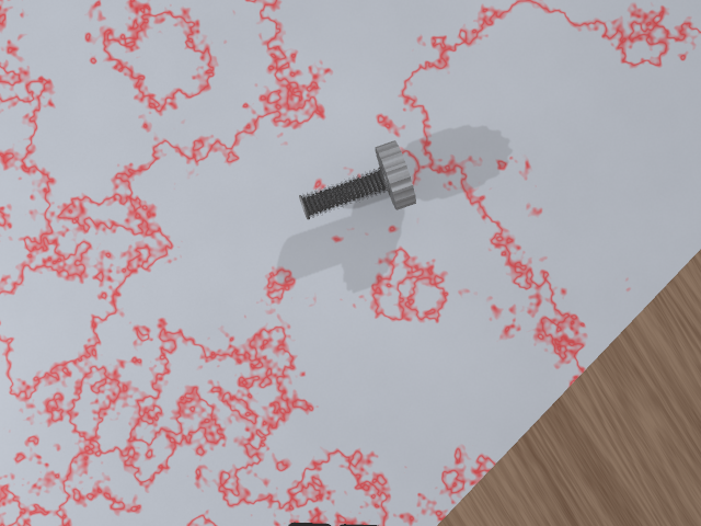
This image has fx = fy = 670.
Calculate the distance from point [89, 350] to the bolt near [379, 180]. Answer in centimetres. Best guess: 12.9 cm.
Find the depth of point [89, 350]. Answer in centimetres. Roughly 25.7 cm from the viewpoint.
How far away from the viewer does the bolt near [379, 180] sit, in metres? The depth is 0.238 m.
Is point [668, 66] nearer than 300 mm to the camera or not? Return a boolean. True
